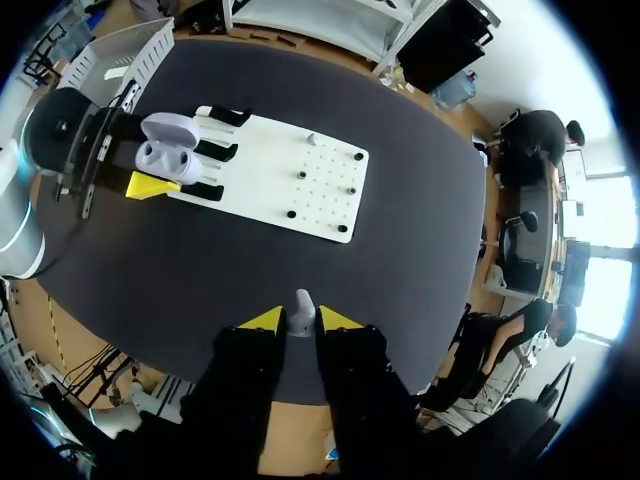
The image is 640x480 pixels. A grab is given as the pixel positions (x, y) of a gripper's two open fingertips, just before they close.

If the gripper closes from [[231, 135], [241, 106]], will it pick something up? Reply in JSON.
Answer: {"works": true}

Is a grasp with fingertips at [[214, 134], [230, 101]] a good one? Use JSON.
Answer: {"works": true}

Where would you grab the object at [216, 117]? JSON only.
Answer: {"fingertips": [[223, 131], [234, 107]]}

